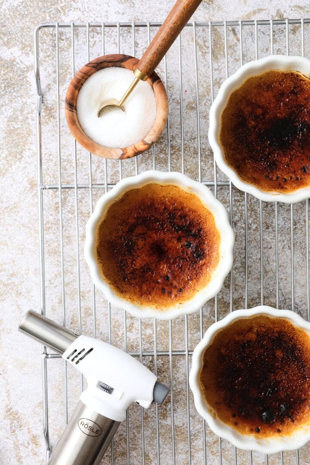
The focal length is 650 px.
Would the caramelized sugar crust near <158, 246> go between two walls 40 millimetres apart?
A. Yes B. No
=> B
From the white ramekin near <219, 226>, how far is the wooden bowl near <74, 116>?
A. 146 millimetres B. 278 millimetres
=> A
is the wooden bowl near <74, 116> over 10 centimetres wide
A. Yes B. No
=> B
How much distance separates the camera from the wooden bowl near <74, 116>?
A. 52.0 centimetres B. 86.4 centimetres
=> A
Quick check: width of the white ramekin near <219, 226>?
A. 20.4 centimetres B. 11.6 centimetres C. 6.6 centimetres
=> B
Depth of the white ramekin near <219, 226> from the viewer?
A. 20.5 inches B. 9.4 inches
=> A
